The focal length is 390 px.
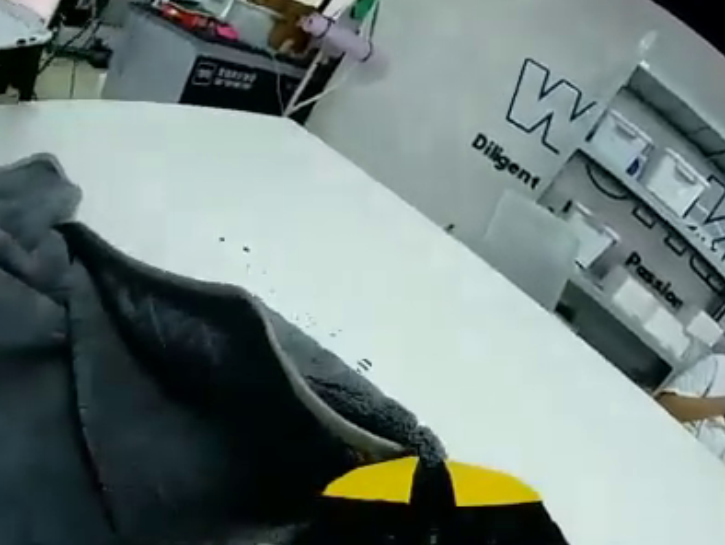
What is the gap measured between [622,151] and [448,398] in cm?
174.7

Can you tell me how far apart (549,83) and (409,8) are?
3.618ft

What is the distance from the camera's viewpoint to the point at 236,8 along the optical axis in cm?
206.9

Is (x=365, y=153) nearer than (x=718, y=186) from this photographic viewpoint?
No

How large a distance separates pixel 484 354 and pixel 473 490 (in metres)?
0.463

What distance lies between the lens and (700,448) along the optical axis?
1.924 feet

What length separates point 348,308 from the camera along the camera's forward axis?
45.9cm

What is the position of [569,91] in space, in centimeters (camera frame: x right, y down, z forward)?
(121.8, -112.9, 193.5)

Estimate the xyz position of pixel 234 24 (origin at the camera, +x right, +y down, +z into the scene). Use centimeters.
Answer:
(-91.6, -159.2, 207.7)

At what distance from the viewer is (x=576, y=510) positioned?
323 millimetres

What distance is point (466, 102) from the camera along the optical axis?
2.230 meters

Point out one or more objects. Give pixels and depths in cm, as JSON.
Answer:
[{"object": "table", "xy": [449, 334], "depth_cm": 52.2}]

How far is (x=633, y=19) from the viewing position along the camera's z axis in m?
1.623

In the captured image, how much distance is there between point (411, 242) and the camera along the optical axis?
71.9 cm

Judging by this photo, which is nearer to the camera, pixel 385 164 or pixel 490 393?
pixel 490 393

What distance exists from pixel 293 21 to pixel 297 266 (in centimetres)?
241.4

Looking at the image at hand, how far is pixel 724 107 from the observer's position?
4.889 feet
